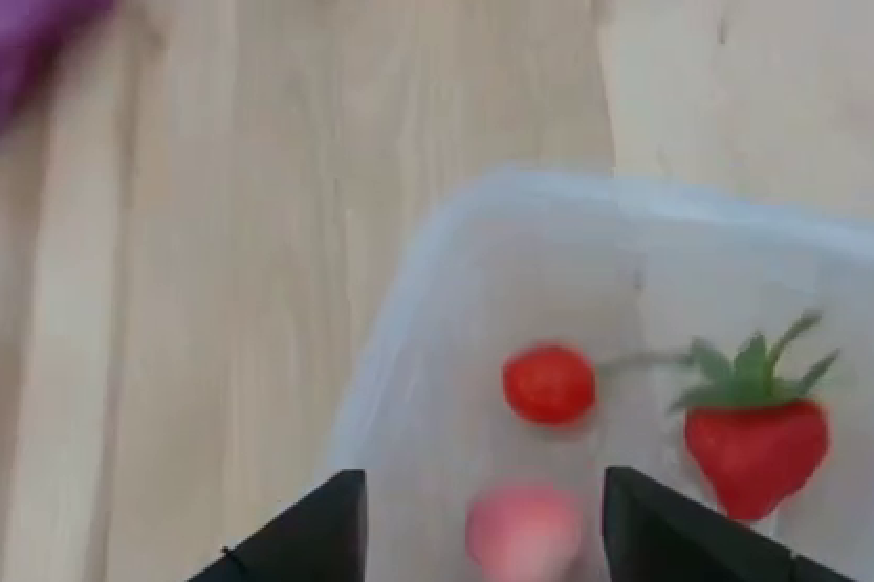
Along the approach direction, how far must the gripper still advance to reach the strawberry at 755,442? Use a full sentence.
Measured along the approach axis, the fingertips are short of the strawberry at 755,442 by 4 centimetres.
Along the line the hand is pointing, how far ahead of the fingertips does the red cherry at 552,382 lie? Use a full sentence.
The red cherry at 552,382 lies ahead of the gripper tips, along the gripper axis, by 7 centimetres.
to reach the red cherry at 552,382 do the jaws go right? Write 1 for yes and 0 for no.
1
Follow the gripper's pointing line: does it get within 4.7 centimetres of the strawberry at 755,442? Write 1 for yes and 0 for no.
0
